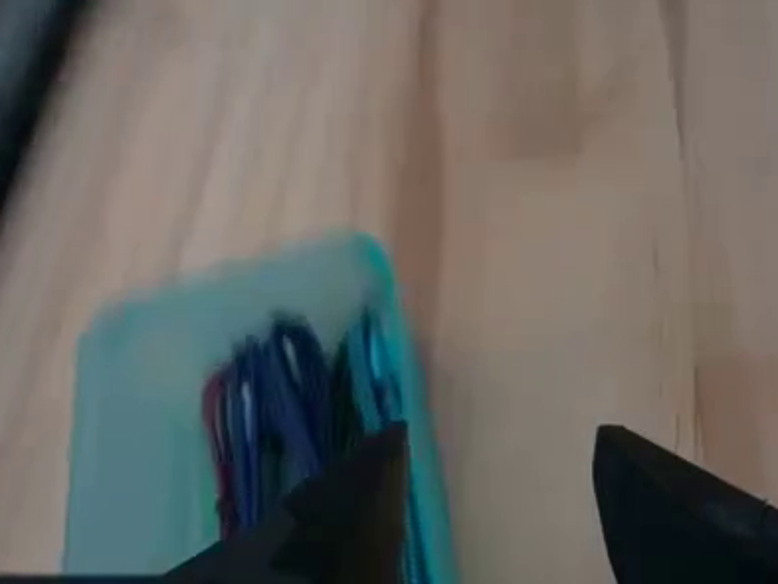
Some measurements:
the translucent teal tray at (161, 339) depth along approach from fingertips: 19 centimeters
TCP lateral offset to the translucent teal tray: Left 15 centimeters
